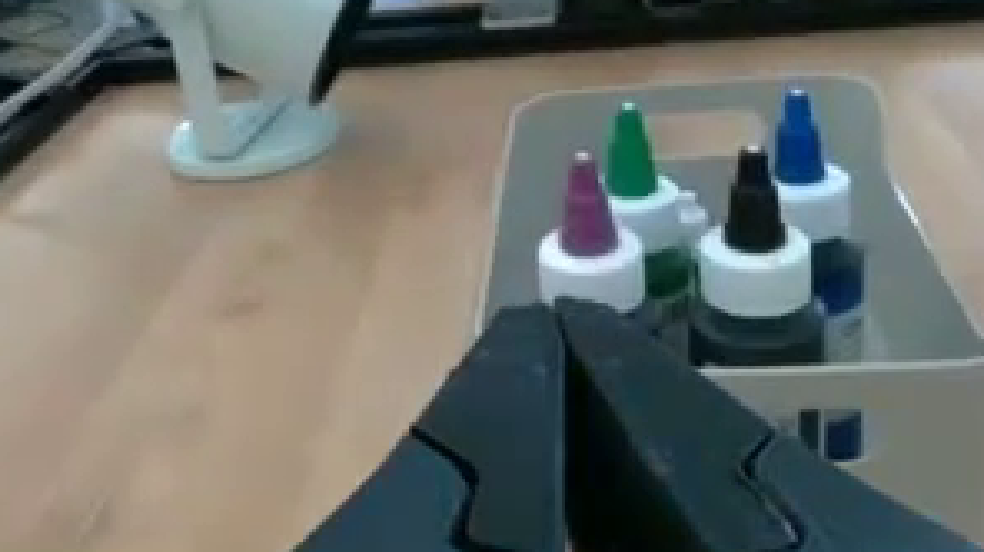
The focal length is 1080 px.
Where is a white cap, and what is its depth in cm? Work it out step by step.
Pixel: (756, 284)
Endpoints: (699, 272), (809, 272)
Apparent span = 809 - 699 = 110 px
Physical span ≈ 2.6 cm
Depth = focal length * physical span / apparent span = 1080 * 2.6 / 110 = 25.5 cm
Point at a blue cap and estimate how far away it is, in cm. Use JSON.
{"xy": [802, 157], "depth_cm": 29.5}
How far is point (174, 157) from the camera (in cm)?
62.8
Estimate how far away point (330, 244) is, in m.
0.53
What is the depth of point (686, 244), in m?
0.30
